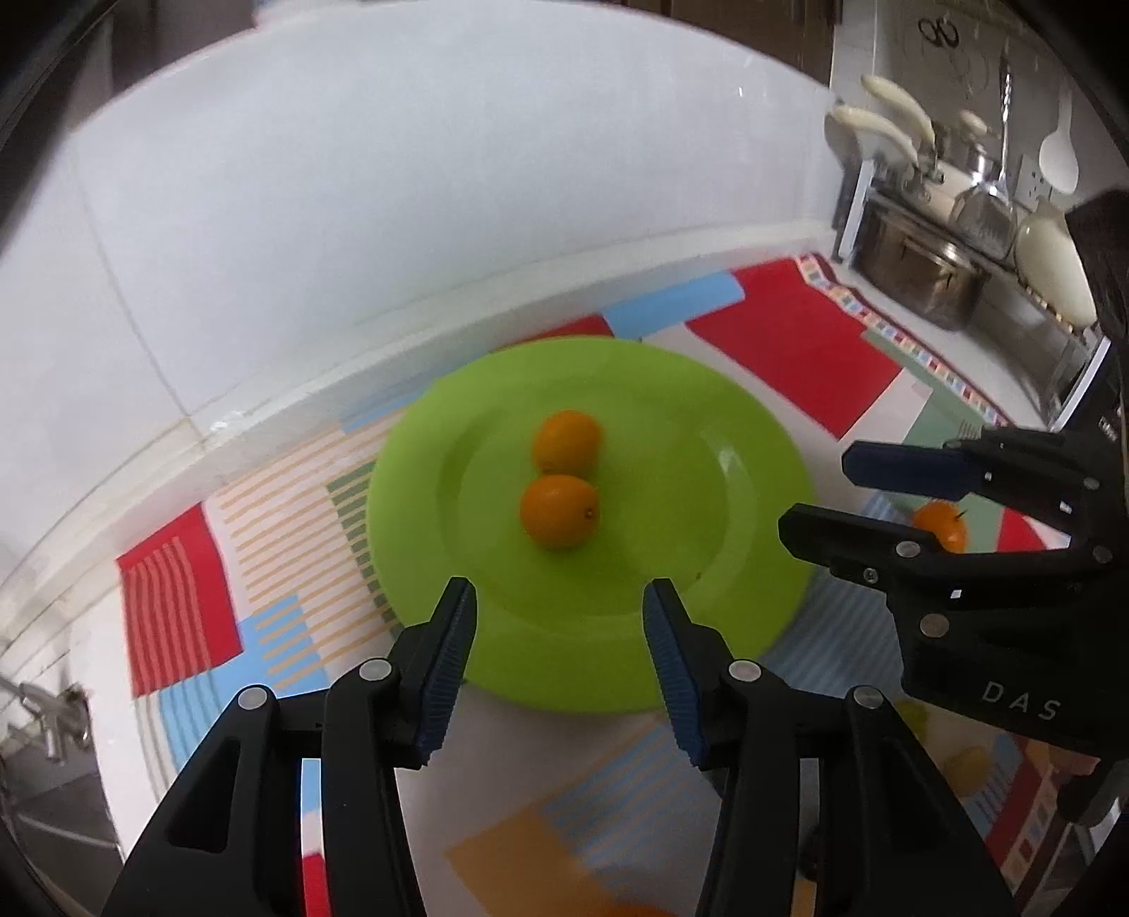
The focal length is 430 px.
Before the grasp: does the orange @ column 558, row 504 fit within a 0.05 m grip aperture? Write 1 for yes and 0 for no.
1
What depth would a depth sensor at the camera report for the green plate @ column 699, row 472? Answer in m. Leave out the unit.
0.219
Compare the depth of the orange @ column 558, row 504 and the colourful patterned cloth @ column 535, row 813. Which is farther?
orange
